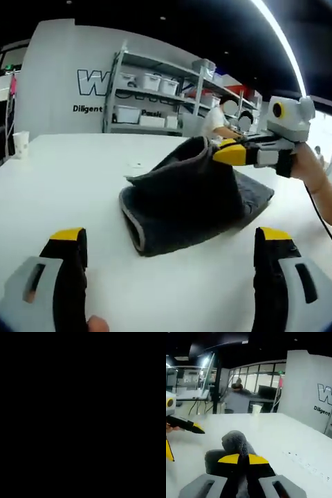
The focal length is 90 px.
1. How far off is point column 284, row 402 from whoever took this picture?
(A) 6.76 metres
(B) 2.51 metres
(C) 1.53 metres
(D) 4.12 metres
(B) 2.51 metres
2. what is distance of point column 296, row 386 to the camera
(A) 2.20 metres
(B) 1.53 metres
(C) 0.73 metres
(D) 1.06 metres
(A) 2.20 metres
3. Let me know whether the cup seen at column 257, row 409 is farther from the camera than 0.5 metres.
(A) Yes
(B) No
(A) Yes
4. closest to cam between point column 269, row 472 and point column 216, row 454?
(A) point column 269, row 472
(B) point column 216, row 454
(A) point column 269, row 472
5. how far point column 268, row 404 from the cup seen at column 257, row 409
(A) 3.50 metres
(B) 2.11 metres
(B) 2.11 metres
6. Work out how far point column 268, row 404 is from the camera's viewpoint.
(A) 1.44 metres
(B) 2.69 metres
(B) 2.69 metres
